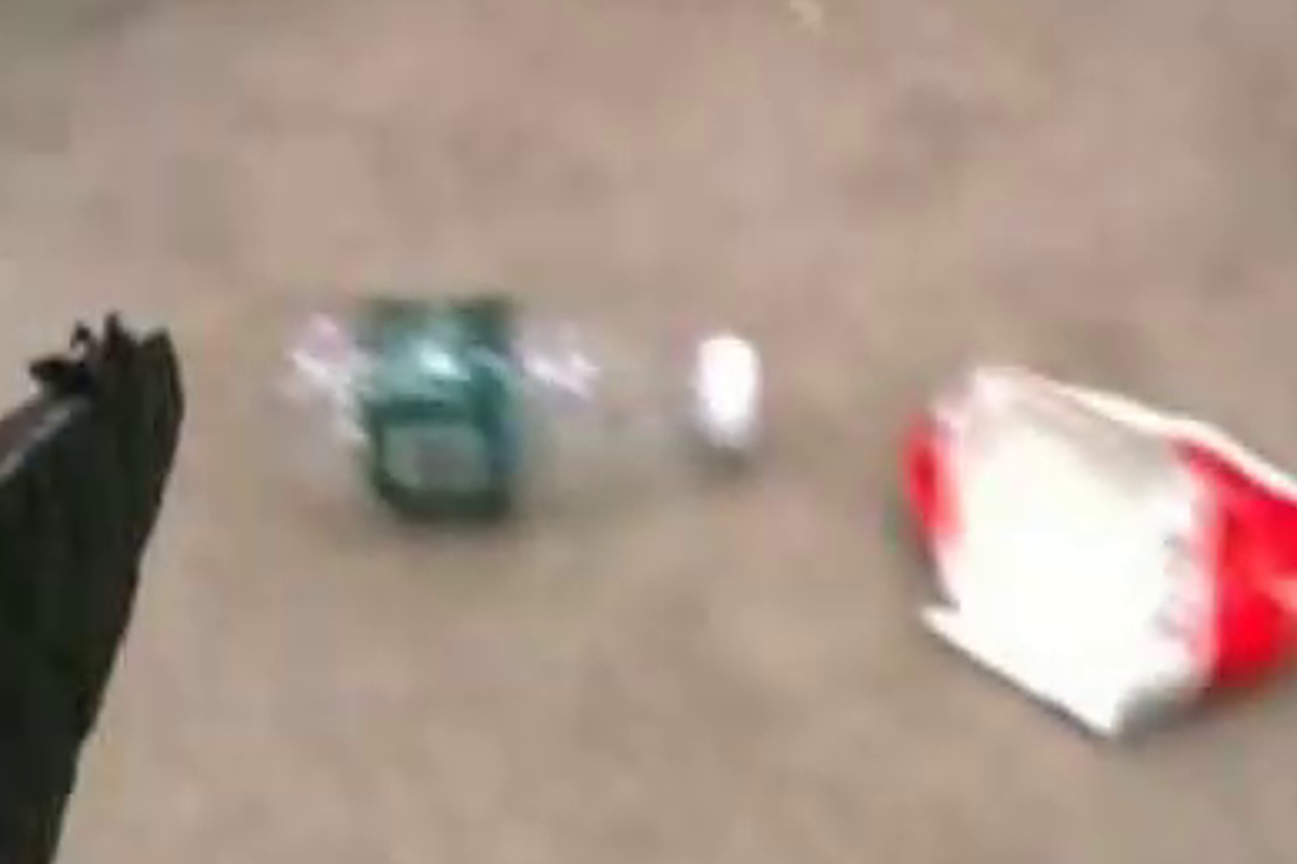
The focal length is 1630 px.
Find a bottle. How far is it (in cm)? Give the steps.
Position in the image: (495, 405)
Edge pixels: (291, 410), (761, 410)
Apparent size = 761 - 291 = 470 px
True size ≈ 17.6 cm
Depth = focal length · true size / apparent size = 1630 · 17.6 / 470 = 61.0 cm
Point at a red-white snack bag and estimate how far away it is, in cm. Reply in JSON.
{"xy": [1128, 565], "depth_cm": 52.3}
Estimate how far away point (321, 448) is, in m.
0.61
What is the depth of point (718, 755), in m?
0.54
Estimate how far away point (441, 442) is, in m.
0.60
